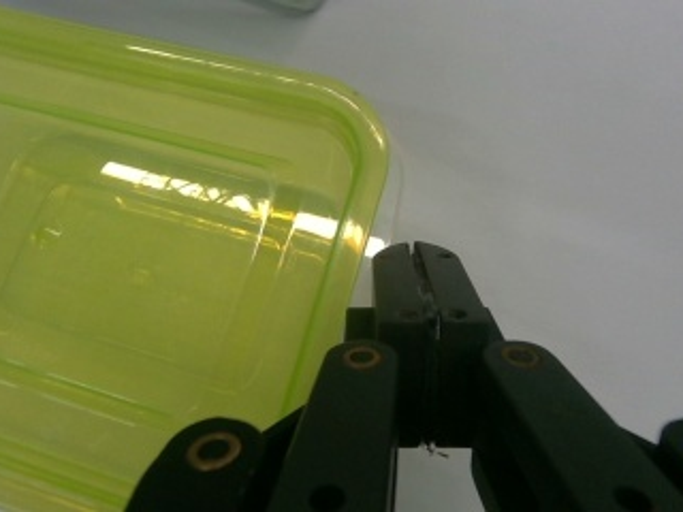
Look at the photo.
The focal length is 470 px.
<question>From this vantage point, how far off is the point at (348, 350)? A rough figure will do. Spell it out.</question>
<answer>Seventy-five millimetres</answer>
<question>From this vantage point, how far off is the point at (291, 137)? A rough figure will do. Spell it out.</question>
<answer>One hundred seventy millimetres</answer>
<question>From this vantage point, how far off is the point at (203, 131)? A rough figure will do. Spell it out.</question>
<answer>One hundred seventy-four millimetres</answer>
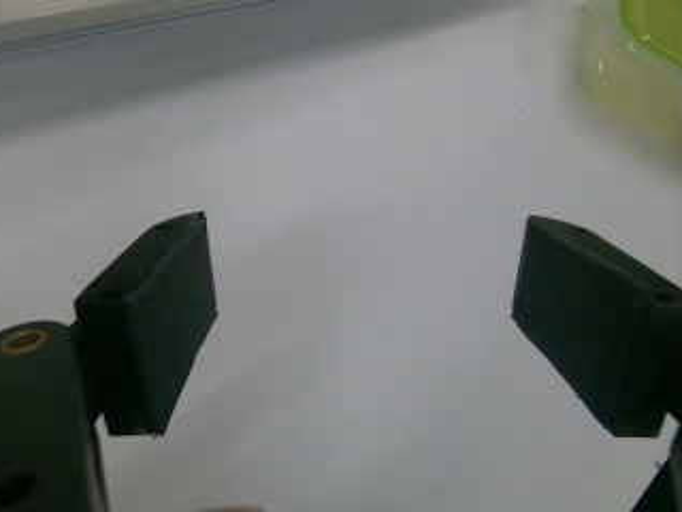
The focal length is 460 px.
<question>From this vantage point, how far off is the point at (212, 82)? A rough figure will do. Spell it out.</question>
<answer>Two hundred twenty-three millimetres</answer>
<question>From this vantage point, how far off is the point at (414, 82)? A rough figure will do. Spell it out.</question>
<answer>Two hundred seventy-one millimetres</answer>
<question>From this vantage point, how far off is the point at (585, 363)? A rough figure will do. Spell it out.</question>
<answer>Eighty-seven millimetres</answer>
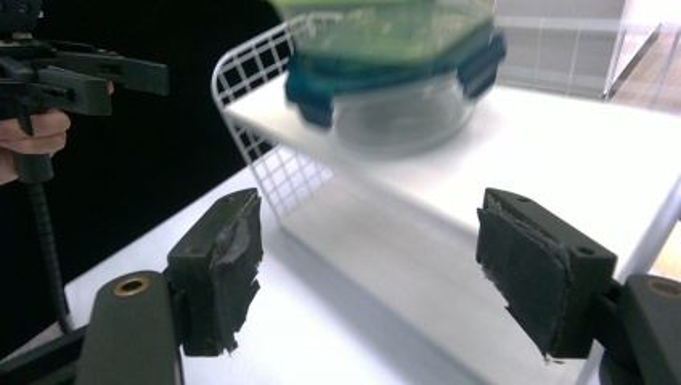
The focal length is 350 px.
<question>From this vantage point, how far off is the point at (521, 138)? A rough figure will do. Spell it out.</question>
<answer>Two hundred thirty-eight millimetres</answer>
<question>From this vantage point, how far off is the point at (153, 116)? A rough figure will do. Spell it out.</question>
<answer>One thousand fifteen millimetres</answer>
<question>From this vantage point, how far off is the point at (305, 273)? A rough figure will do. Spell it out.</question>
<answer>Four hundred fifty-three millimetres</answer>
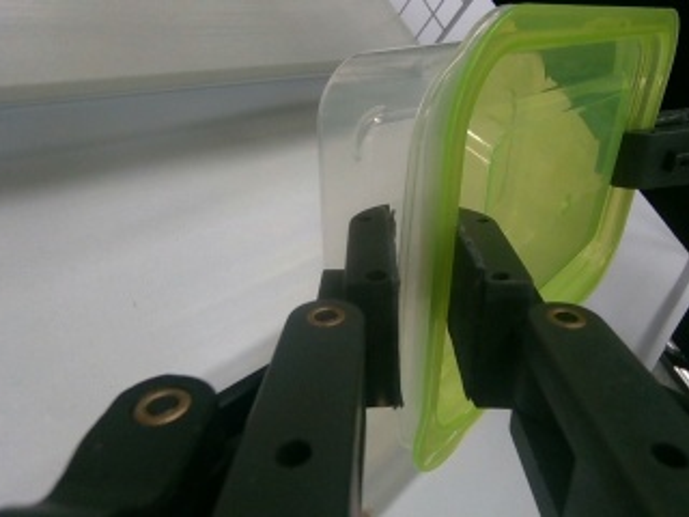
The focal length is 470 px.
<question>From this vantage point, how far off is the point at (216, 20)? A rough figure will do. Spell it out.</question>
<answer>Two hundred seventy-nine millimetres</answer>
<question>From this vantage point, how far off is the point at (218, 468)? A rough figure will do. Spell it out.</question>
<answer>Sixty-two millimetres</answer>
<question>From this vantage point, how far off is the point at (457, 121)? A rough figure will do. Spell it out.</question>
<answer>Eighty-nine millimetres</answer>
